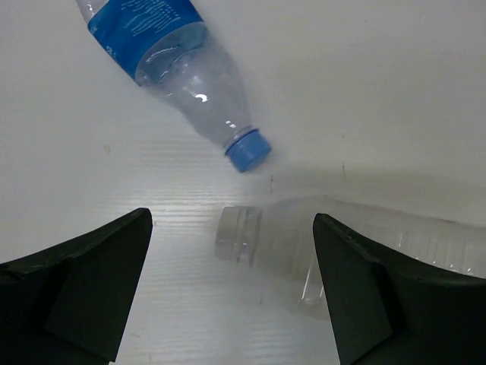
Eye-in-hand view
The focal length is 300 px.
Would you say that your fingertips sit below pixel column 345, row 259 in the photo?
No
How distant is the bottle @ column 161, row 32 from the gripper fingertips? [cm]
Approximately 16.5 centimetres
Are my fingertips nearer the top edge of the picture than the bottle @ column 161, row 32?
No
